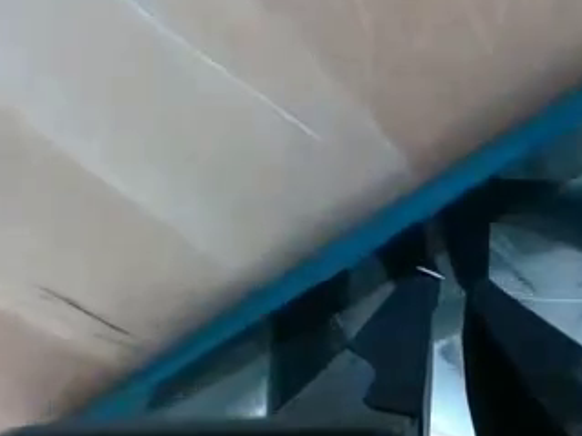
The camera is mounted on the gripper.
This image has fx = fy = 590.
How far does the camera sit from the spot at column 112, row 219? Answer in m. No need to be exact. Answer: About 0.12 meters.
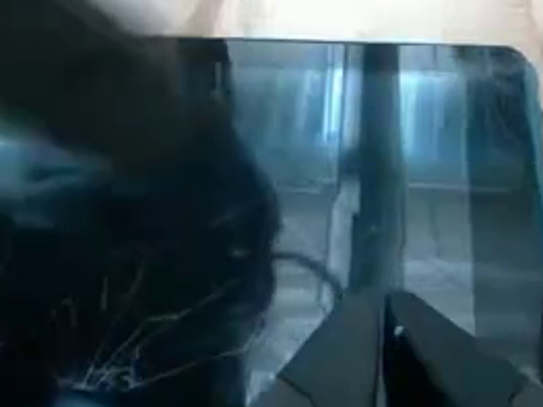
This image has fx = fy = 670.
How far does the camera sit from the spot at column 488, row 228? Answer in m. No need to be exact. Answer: About 0.13 meters.
